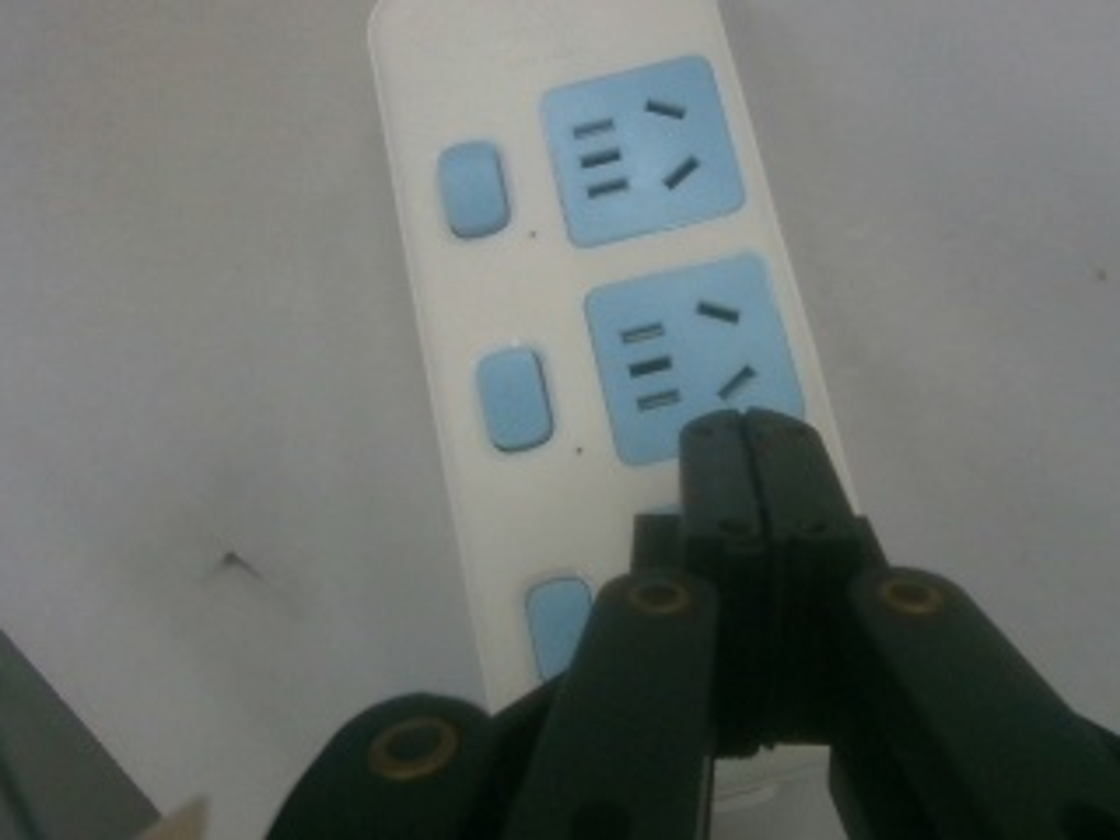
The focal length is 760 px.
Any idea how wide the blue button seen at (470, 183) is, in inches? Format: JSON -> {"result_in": 0.5}
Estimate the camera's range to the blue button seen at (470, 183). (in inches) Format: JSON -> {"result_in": 5.6}
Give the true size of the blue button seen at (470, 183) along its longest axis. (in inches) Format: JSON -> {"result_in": 0.7}
